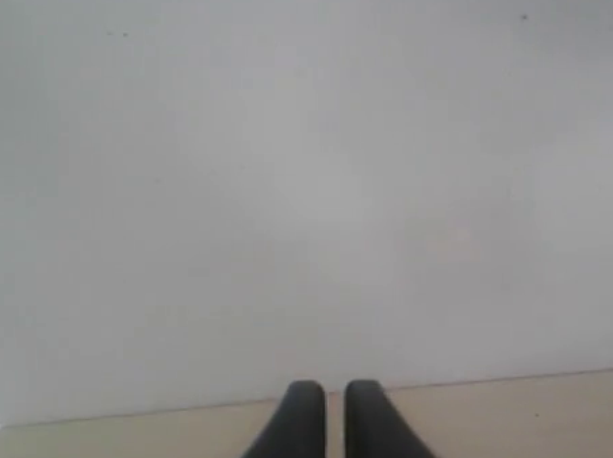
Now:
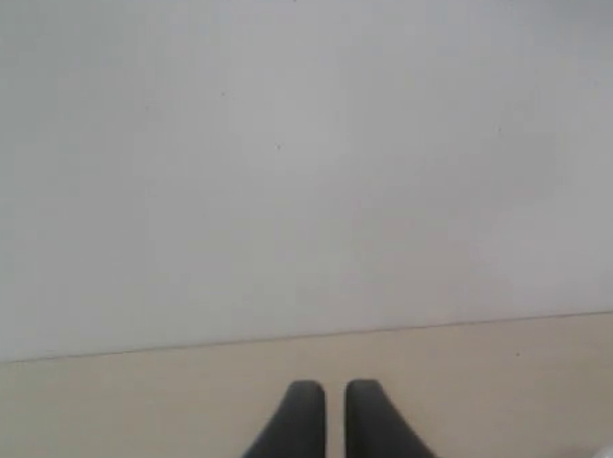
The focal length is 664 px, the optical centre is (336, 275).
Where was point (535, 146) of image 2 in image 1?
[547, 209]
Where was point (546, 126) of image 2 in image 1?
[557, 189]
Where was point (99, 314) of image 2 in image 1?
[114, 376]
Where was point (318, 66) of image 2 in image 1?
[328, 137]
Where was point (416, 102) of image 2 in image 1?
[426, 168]
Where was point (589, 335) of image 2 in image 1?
[609, 393]
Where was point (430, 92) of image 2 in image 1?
[440, 159]
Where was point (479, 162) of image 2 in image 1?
[491, 225]
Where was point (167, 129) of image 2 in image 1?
[180, 198]
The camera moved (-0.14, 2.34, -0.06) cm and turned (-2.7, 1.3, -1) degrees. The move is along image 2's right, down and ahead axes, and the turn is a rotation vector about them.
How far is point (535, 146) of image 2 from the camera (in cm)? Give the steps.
Match in image 1: (547, 209)
Lens distortion: small
Corrected for the turn = (547, 209) rotated by (2.7, -1.3, 1) degrees = (533, 181)
Shift in y = 181 - 146 = 35 px
Pixels from centre = 181 - 275 = -94 px
Depth = (focal length * move down - pixels from centre * move ahead) / shift = (664 * 2.34 - (-94) * (-0.06)) / 35 = (1553.76 - 5.64) / 35 = 1548.12 / 35 = 44.2 cm
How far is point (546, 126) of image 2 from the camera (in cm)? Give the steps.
Match in image 1: (557, 189)
Lens distortion: small
Corrected for the turn = (557, 189) rotated by (2.7, -1.3, 1) degrees = (544, 161)
Shift in y = 161 - 126 = 35 px
Pixels from centre = 161 - 275 = -114 px
Depth = (focal length * move down - pixels from centre * move ahead) / shift = (664 * 2.34 - (-114) * (-0.06)) / 35 = (1553.76 - 6.84) / 35 = 1546.92 / 35 = 44.2 cm
